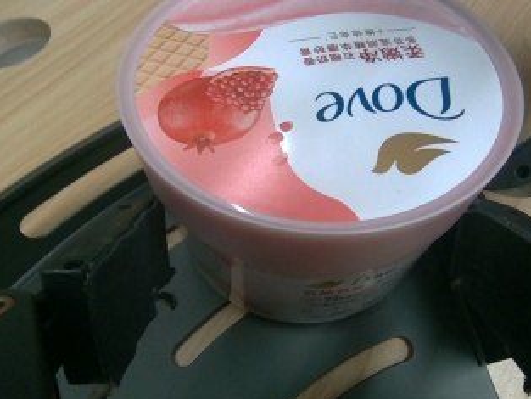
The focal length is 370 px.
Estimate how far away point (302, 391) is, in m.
0.12
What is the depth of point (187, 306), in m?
0.14
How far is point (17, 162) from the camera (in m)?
0.18
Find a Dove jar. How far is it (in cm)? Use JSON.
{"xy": [323, 114], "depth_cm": 7.1}
